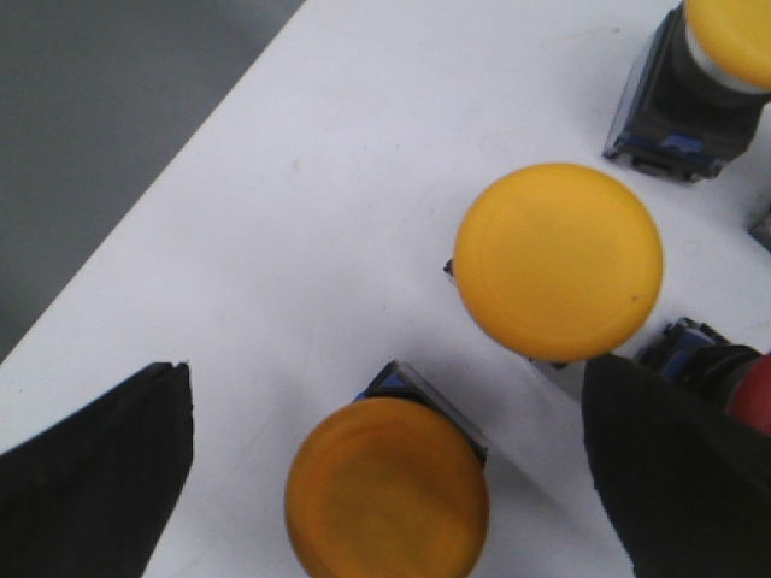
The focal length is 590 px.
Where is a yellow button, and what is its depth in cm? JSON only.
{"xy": [558, 261], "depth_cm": 11.1}
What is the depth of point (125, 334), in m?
0.198
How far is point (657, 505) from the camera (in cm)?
9.1
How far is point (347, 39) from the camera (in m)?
0.203
